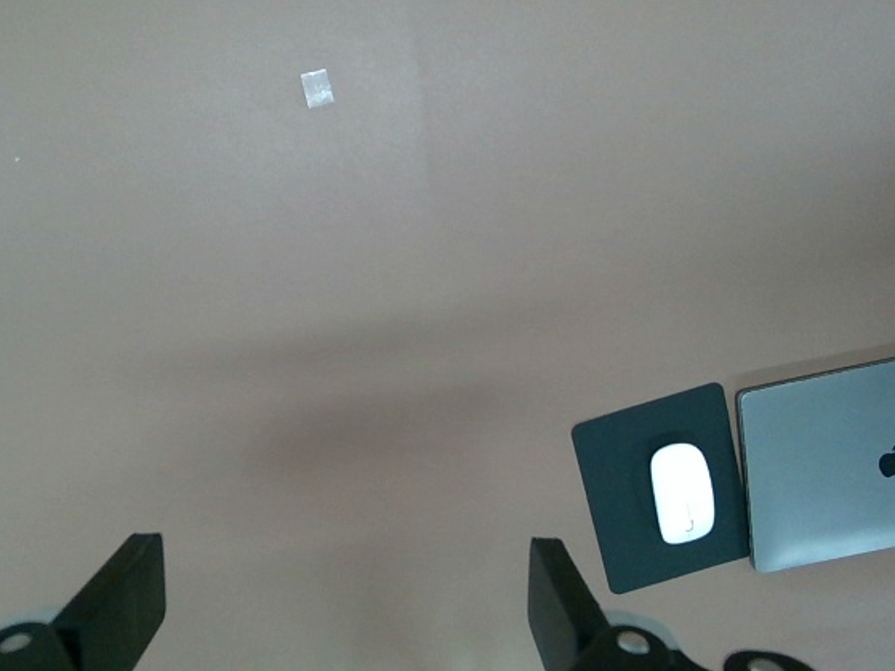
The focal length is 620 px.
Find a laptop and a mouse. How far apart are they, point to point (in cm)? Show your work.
Laptop: pixel (815, 433), depth ≈ 63.4 cm
Mouse: pixel (679, 473), depth ≈ 62.8 cm
Difference in the image plane ≈ 15.0 cm
Depth difference = 63.4 − 62.8 = 0.6 cm
Total distance = √(difference in the image plane² + depth difference²) = √(15.0² + 0.6²) = 15.0 cm
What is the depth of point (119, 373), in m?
0.602
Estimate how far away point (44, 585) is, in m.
0.641
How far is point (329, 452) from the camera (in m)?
0.627
